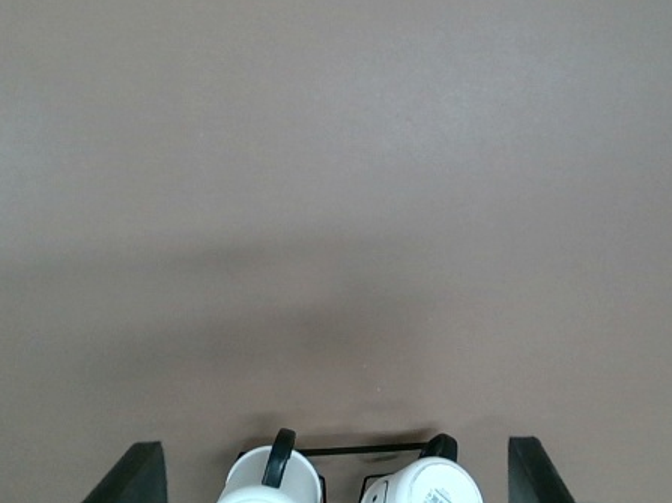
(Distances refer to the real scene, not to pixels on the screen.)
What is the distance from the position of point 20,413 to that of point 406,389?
417 mm

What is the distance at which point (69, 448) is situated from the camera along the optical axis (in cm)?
65.5

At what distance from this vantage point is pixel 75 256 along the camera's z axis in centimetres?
61.9

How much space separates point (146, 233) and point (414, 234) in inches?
10.83

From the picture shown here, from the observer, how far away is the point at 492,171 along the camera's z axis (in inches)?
22.94

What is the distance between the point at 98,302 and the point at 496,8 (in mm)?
506

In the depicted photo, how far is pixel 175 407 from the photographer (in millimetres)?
641

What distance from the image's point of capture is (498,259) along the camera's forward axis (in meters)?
0.60

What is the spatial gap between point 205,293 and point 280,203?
12.4 cm

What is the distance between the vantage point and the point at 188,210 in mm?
605

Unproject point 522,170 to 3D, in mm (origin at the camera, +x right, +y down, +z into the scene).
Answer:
(191, -83, 581)

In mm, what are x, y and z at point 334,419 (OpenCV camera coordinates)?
(-1, 182, 635)

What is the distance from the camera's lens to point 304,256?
0.61m

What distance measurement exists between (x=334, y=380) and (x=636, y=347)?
1.072 feet

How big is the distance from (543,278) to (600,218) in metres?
0.09

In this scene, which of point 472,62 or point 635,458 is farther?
point 635,458

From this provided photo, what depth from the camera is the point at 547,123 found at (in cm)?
57.2

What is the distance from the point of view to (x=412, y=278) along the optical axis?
0.60 metres

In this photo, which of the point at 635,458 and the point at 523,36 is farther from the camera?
the point at 635,458

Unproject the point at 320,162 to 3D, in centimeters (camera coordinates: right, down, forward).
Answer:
(-1.5, -9.0, 59.0)

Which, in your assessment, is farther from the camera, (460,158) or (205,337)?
(205,337)
